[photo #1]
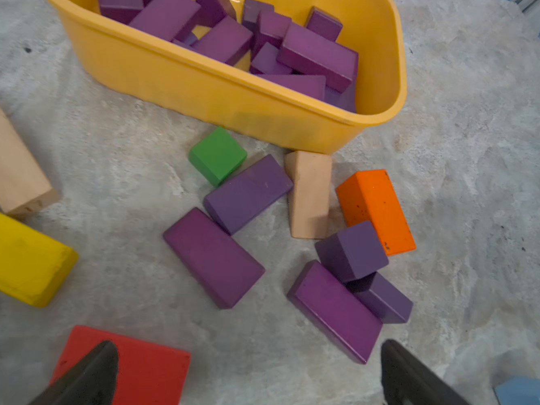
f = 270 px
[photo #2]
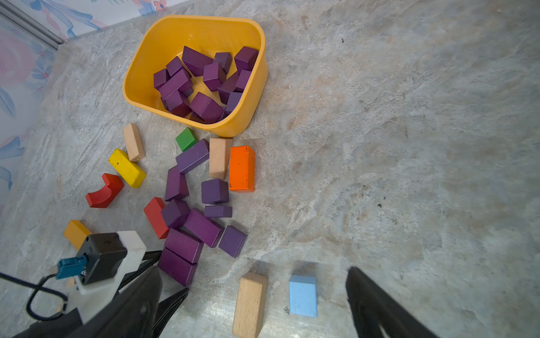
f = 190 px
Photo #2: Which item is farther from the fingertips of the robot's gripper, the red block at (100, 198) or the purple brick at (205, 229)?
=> the red block
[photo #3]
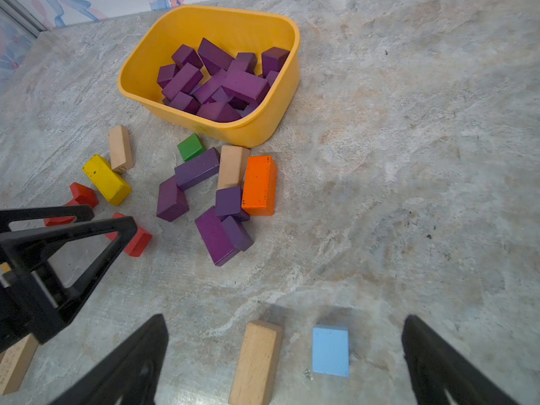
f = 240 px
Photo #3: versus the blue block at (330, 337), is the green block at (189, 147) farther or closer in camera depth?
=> farther
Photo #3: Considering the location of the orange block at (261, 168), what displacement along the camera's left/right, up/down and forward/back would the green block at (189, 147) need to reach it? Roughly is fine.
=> right: 11cm, then down: 3cm, then back: 6cm
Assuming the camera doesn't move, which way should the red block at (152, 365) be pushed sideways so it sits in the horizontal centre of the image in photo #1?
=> right
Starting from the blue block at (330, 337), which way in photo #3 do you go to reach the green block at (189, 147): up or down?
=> up
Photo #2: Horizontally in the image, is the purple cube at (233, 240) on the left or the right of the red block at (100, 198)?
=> right
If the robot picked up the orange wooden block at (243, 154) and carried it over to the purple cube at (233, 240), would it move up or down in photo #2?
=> down
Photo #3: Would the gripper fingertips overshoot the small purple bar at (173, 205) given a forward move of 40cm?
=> yes
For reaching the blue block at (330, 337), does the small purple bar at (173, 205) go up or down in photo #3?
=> down
